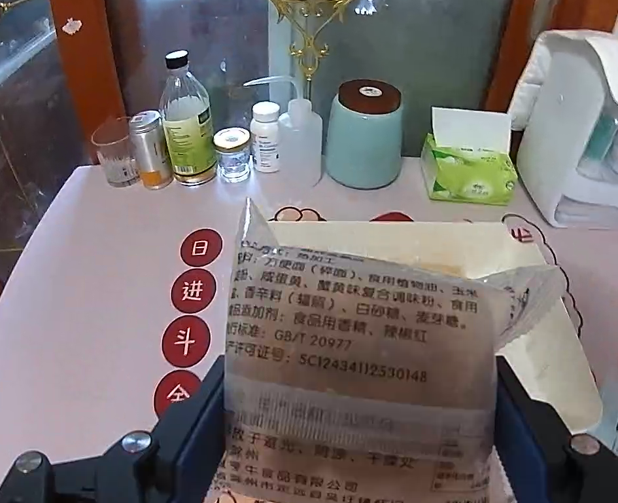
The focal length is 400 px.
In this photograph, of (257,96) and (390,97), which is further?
(257,96)

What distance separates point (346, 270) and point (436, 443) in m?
0.050

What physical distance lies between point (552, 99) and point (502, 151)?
0.375 feet

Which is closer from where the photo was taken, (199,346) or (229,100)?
(199,346)

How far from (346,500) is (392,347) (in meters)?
0.042

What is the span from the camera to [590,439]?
6.4 cm

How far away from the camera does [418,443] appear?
0.088 m

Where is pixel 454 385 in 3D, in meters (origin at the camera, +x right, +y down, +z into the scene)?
(0.035, 0.033, 0.090)

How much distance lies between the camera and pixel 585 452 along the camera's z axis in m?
0.061

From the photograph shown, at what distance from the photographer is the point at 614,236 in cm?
52.4

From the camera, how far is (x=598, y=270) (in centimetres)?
47.7

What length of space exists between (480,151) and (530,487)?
554mm

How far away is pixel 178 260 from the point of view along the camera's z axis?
0.493 meters

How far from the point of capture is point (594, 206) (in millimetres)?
488

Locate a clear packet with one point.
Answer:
[359,380]

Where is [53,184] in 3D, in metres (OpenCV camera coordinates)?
(-1.086, -0.282, 1.437)

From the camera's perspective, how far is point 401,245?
430mm

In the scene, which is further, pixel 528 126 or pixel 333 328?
pixel 528 126
